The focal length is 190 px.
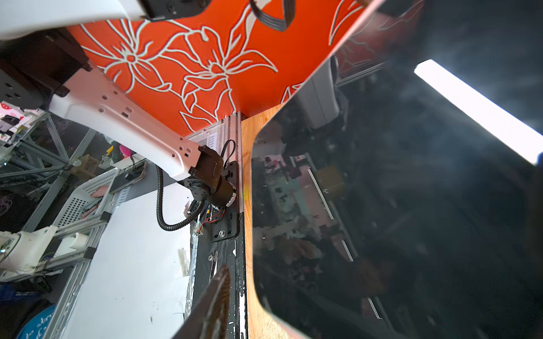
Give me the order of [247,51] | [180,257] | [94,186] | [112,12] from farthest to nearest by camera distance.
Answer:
[94,186]
[247,51]
[180,257]
[112,12]

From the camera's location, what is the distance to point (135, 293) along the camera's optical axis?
1.445ft

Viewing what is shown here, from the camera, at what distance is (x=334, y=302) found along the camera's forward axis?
0.146 feet

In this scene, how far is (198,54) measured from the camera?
52.8 cm

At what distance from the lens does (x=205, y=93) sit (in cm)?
61.3

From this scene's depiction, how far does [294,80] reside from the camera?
2.006ft

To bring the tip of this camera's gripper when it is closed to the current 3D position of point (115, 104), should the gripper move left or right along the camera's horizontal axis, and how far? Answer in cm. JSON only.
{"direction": "left", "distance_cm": 21.4}

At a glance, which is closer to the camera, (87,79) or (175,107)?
(87,79)

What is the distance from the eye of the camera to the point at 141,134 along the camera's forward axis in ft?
0.959

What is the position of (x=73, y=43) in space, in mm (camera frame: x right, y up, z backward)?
(-248, 147, -246)

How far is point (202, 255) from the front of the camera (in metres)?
0.421

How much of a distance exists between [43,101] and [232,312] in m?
0.393

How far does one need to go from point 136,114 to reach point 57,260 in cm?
66.2

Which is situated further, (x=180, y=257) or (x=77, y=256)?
(x=77, y=256)

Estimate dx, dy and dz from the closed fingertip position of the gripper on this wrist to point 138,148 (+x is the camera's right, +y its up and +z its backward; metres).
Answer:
(-0.199, 0.073, -0.206)

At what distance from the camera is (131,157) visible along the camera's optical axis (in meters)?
0.736

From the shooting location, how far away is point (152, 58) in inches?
20.57

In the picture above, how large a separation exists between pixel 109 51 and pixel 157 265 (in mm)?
530

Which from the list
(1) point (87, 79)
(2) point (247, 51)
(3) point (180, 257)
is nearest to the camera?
(1) point (87, 79)

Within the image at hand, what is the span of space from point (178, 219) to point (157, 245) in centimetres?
7.5

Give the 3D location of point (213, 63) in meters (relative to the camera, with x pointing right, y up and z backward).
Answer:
(-0.148, 0.271, -0.548)

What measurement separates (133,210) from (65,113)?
0.451 m

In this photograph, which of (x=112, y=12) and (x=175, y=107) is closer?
(x=112, y=12)

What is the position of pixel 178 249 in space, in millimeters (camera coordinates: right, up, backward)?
(-207, -192, -456)

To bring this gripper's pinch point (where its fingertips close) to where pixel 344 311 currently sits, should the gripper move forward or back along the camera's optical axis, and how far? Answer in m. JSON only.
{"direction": "back", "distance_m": 0.052}

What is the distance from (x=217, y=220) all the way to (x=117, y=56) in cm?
49.1

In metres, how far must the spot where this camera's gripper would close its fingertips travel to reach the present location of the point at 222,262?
0.344
